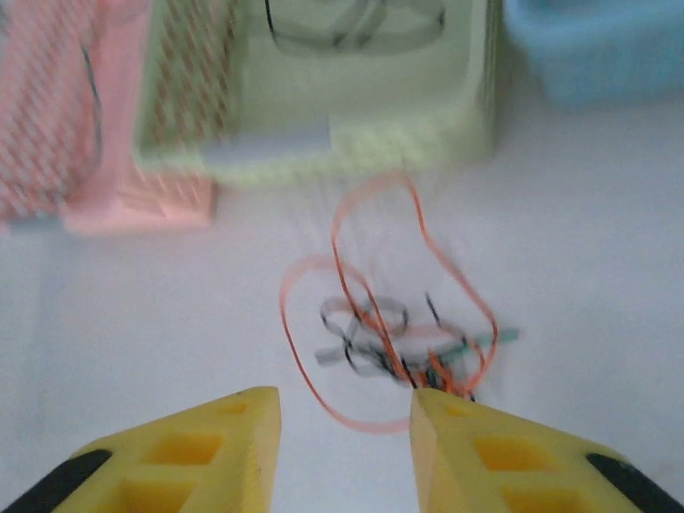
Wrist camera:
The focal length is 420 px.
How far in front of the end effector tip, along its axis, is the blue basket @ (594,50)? 10.5 cm
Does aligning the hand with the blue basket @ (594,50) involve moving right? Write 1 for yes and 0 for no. 1
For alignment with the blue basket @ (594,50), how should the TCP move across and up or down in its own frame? right by 9.2 cm / up by 7.1 cm
